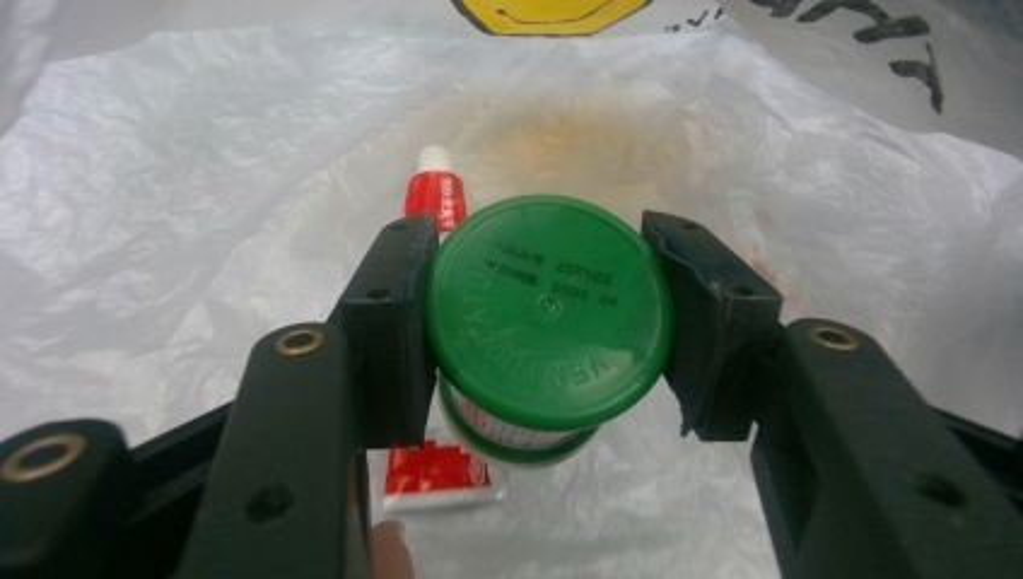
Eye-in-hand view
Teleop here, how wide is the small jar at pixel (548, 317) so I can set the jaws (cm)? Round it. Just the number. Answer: 3
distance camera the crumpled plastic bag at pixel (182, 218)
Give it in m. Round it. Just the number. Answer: 0.19
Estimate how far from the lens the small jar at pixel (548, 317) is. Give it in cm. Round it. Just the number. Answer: 7
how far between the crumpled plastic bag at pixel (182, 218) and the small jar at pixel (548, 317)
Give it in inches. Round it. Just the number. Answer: 7
